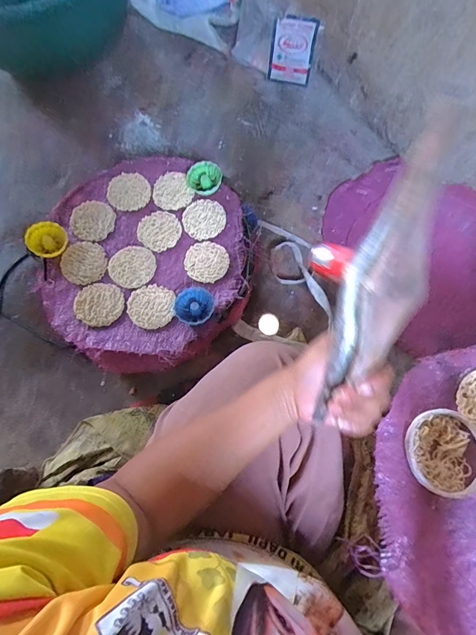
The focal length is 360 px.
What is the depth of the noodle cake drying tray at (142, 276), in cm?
65.3
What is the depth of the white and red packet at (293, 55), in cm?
76.9
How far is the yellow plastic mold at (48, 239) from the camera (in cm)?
60.6
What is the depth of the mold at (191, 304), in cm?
58.2
